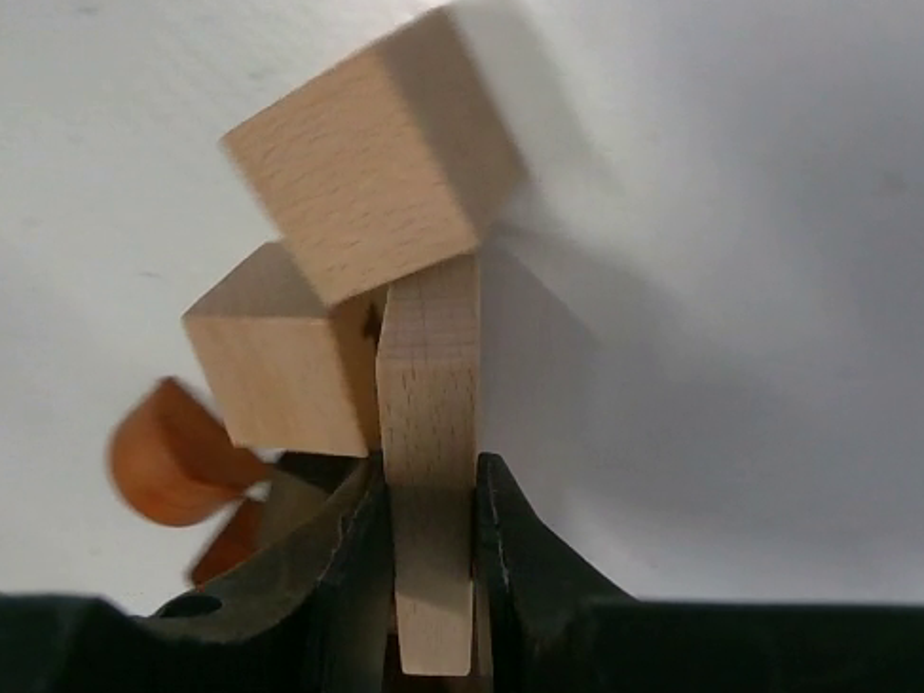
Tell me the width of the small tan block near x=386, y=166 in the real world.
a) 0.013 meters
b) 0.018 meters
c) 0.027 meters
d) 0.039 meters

d) 0.039 meters

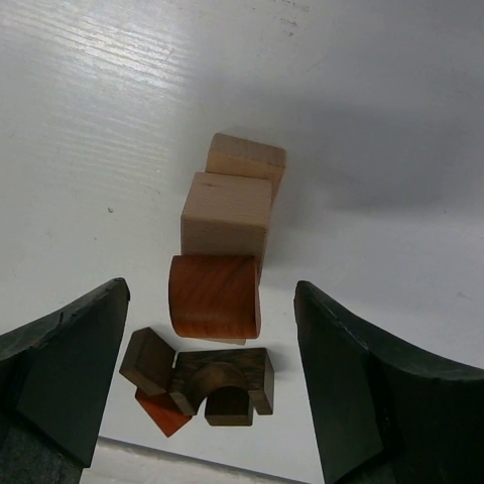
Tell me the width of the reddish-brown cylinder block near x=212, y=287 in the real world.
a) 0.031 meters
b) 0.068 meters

a) 0.031 meters

